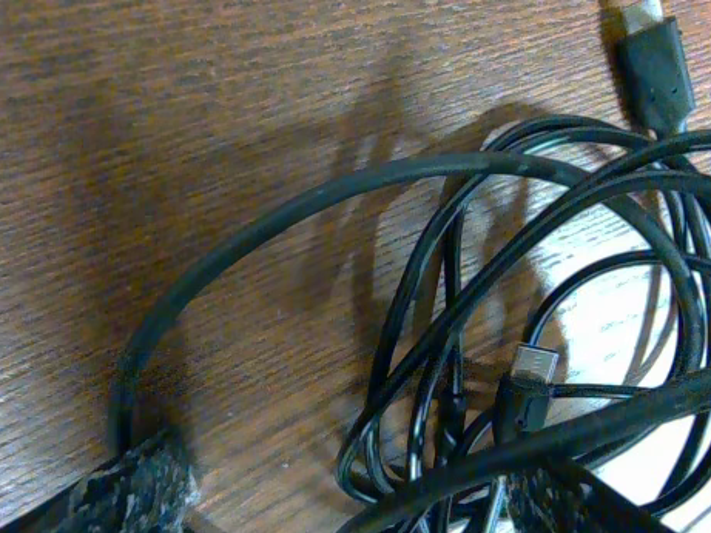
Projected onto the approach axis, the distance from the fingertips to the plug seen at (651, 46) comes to 0.060 m.
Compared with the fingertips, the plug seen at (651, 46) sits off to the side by 0.071 m right.
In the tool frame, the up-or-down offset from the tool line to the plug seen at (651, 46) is 0.070 m up.
